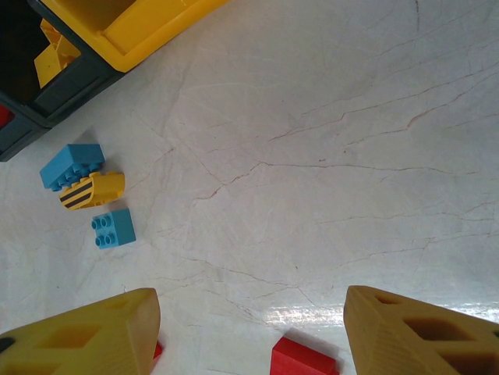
Operator: In the wrist cam view, is the red lego up or down from where the gripper points, and by how much, in inches? Reply in plain English.
Robot: Viewed through the wrist-mounted camera, the red lego is displaced vertically from the gripper's boresight by 4.4 in down.
Operator: How far is the small blue brick at (113,227) from the end of the gripper fingers, in inches? Reply in plain English.
Robot: Straight-line range from the fingertips to the small blue brick at (113,227): 8.5 in.
Operator: Operator question: is the yellow brick at (53,51) on the right of the gripper? Answer yes or no.
Robot: No
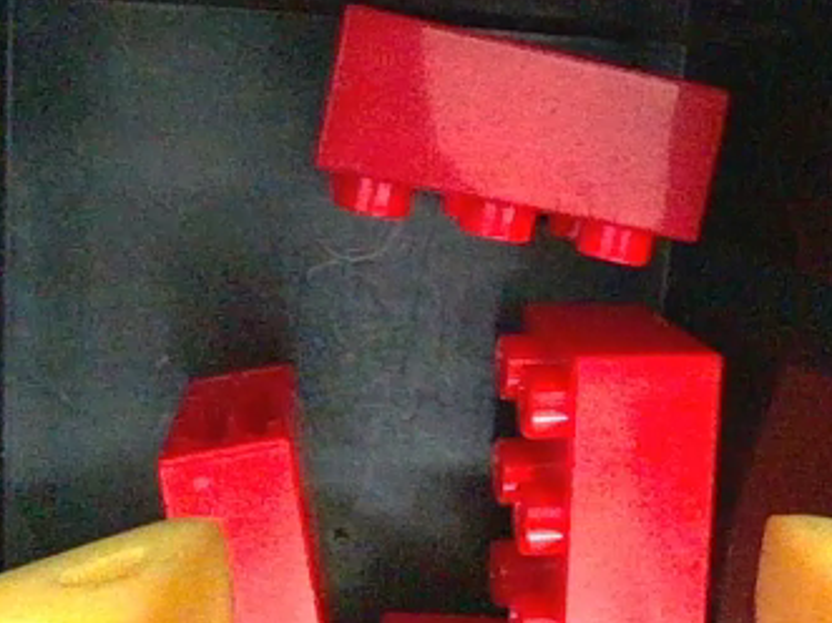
Operator: How far is the red brick at (624,506) from the end of the gripper fingers, in inches? Reply in plain English.
Robot: Straight-line range from the fingertips to the red brick at (624,506): 1.4 in.
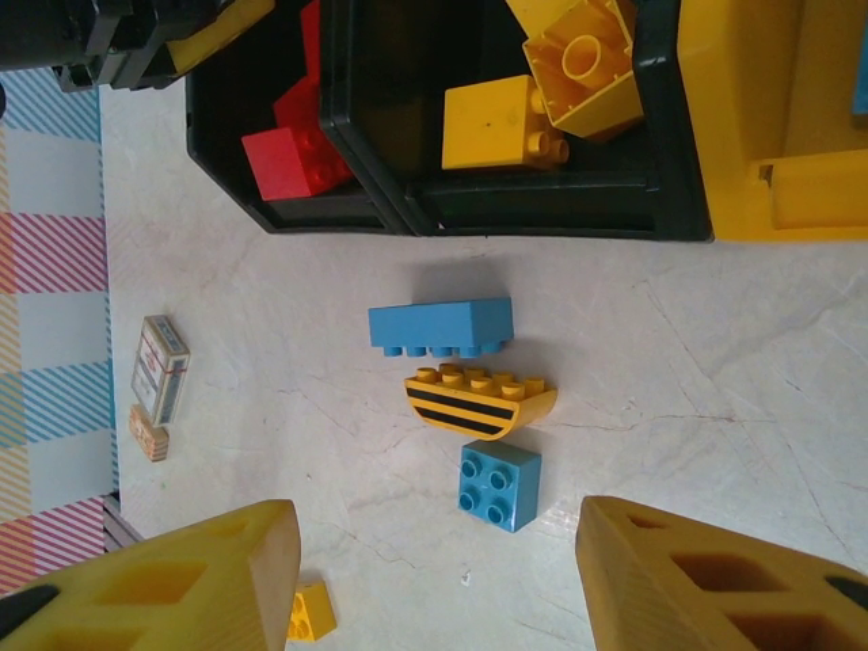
Operator: How far is the yellow black-striped brick at (478,399) from the end of the gripper fingers, in inches? Reply in plain English.
Robot: Straight-line range from the fingertips to the yellow black-striped brick at (478,399): 5.2 in.
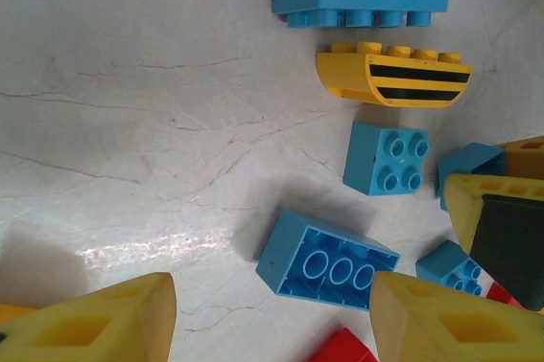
Operator: How far is the overturned blue brick at (327,260) from the end of the gripper fingers, in inches? Reply in plain English.
Robot: Straight-line range from the fingertips to the overturned blue brick at (327,260): 3.0 in.
